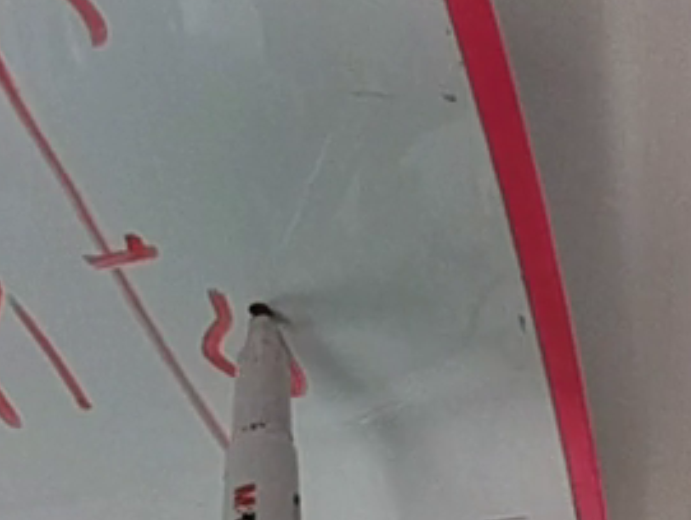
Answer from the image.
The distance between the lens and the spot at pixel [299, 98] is 12cm.
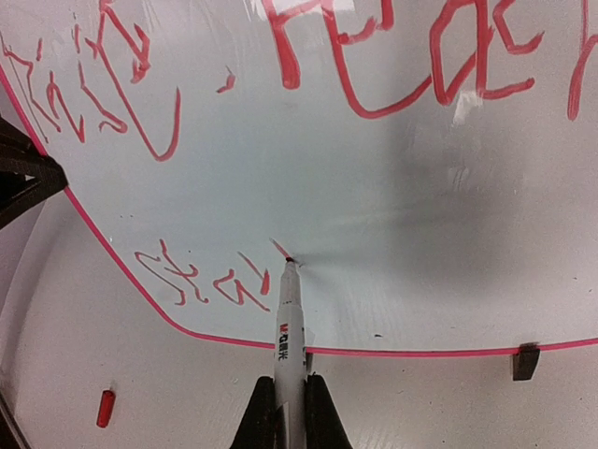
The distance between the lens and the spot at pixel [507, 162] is 9cm.
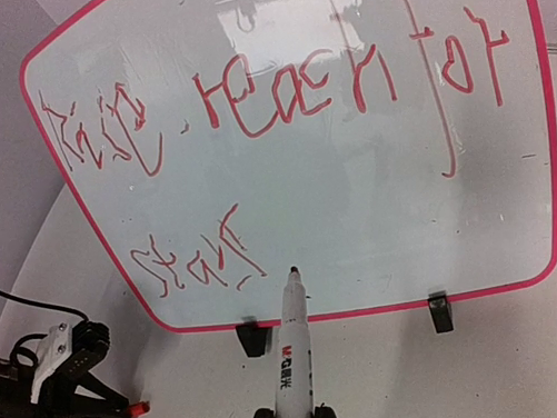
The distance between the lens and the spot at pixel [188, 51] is 21cm.
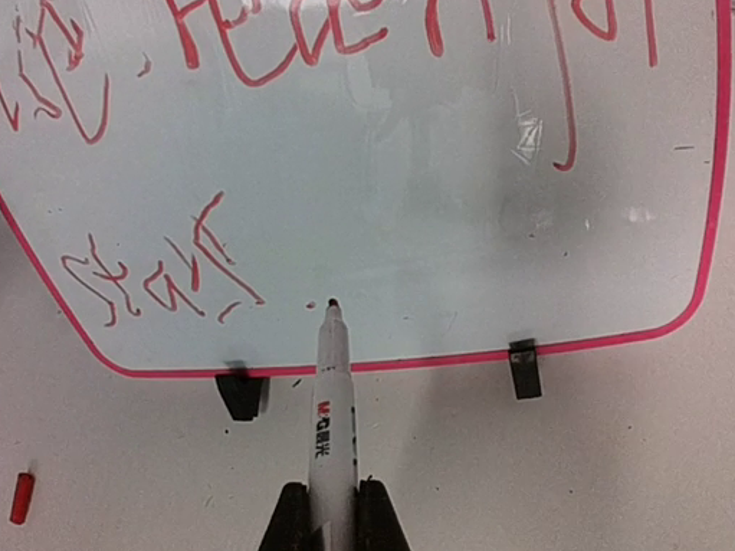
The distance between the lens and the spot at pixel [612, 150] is 16cm.
